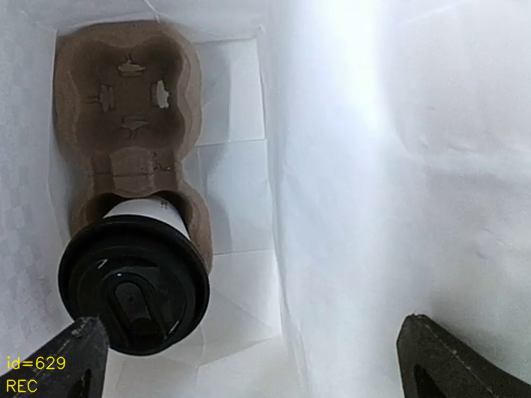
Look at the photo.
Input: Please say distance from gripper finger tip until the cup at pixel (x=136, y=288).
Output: Roughly 106 mm.
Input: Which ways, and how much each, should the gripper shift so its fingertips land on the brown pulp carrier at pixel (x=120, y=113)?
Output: Move 98 mm left, 10 mm up and 187 mm forward.
